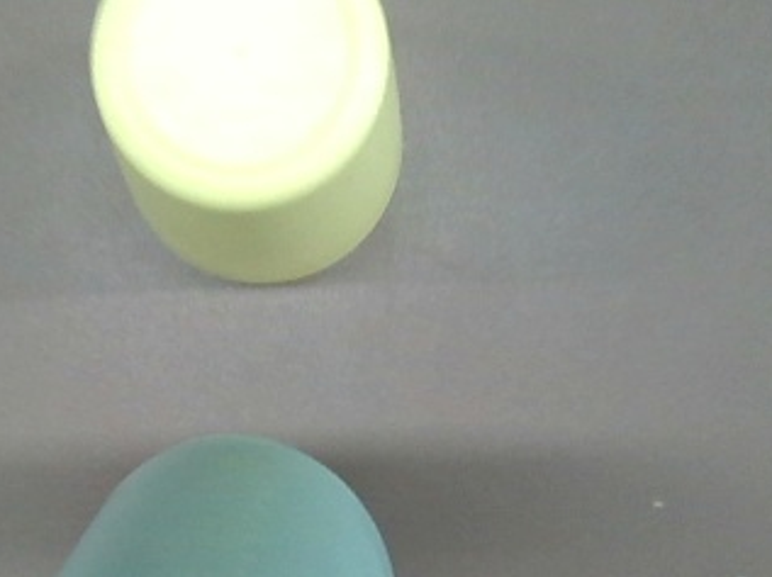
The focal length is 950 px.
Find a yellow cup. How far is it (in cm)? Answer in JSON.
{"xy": [244, 83], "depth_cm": 17.5}
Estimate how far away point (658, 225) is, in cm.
25.5
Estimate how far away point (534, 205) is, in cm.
25.6
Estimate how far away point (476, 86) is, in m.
0.254
